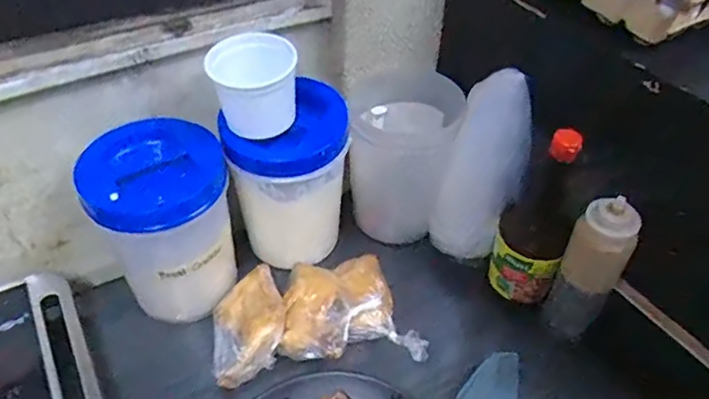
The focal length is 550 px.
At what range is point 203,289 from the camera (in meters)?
0.731

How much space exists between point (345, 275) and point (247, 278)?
0.135 m

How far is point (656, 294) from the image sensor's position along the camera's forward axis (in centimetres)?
68.0

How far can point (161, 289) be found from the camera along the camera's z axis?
0.711 m

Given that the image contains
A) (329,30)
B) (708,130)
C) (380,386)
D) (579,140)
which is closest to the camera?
(708,130)

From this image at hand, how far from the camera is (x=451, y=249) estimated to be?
80.6 centimetres

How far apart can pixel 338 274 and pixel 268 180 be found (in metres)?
0.178

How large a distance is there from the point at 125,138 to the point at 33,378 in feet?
0.981

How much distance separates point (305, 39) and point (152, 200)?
0.303 metres

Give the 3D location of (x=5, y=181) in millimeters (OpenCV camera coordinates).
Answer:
(-422, -22, 665)

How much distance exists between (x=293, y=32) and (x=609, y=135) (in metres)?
0.419

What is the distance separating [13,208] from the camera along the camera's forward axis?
68.9 cm

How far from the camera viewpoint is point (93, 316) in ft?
2.515

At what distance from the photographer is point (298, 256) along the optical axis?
0.901 metres

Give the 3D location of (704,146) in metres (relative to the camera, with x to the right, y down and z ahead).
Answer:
(0.350, -0.053, 0.552)

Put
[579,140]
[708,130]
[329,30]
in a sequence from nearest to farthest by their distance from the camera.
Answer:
1. [708,130]
2. [579,140]
3. [329,30]

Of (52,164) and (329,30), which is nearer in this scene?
(52,164)

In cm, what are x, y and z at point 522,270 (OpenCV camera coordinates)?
(22.2, 9.4, 72.5)

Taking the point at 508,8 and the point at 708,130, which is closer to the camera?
the point at 708,130

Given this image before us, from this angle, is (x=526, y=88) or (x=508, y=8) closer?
(x=526, y=88)

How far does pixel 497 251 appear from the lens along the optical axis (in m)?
0.722

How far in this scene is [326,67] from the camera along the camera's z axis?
2.540 feet
